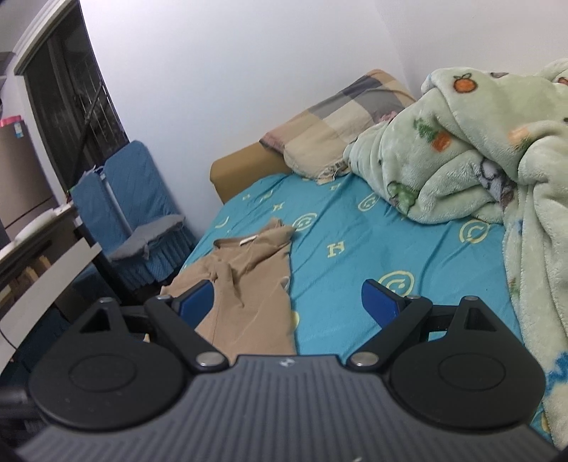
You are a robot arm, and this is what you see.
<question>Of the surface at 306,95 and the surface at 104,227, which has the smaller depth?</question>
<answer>The surface at 306,95</answer>
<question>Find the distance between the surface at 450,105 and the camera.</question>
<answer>~0.37 metres</answer>
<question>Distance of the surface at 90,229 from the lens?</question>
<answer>~1.45 metres</answer>
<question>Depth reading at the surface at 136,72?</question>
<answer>~1.15 metres</answer>
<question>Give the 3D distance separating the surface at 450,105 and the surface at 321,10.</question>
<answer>~1.07 metres</answer>
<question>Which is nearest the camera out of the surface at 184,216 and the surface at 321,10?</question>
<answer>The surface at 321,10</answer>
